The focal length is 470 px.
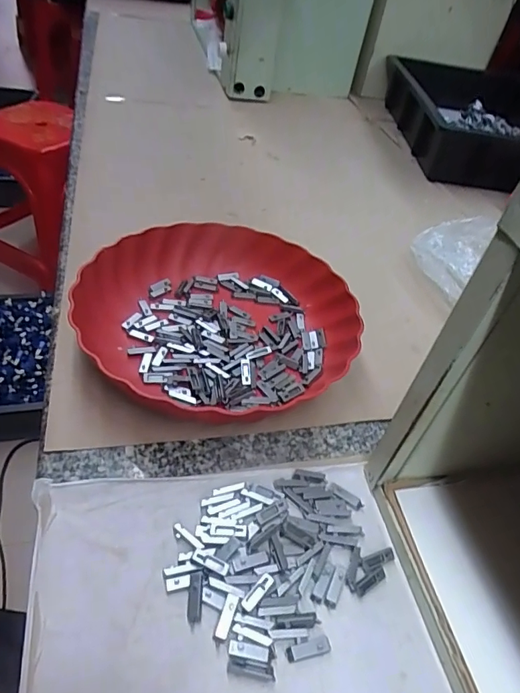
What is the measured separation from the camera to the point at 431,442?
0.308 m

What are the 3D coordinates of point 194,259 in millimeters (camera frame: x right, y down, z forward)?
(-70, -93, 499)

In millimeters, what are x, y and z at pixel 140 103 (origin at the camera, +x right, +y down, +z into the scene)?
(-230, -467, 895)

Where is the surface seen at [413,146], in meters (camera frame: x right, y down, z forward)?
(0.266, -0.346, 0.805)

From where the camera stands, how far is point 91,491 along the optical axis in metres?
0.316

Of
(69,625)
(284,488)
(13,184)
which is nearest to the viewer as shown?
(69,625)

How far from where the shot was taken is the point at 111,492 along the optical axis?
1.046 feet

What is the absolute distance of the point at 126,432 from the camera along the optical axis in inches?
13.91

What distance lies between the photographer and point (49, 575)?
0.281 m

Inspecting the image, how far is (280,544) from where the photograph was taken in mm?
306

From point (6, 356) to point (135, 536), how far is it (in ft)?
3.312

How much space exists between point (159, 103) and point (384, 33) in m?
0.493

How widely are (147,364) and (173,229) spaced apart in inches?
6.27

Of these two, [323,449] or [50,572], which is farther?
[323,449]

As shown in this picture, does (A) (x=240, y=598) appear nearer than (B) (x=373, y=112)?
Yes

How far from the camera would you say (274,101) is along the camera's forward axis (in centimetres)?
95.6

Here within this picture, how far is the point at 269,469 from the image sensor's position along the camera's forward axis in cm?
34.6

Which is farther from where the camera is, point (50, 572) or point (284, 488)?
point (284, 488)

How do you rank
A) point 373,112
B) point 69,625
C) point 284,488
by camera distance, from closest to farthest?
point 69,625 < point 284,488 < point 373,112

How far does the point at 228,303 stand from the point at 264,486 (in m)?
0.204

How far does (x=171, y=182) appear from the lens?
3.967 ft

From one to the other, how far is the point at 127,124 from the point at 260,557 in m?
0.983

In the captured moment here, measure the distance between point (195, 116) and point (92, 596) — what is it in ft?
2.844
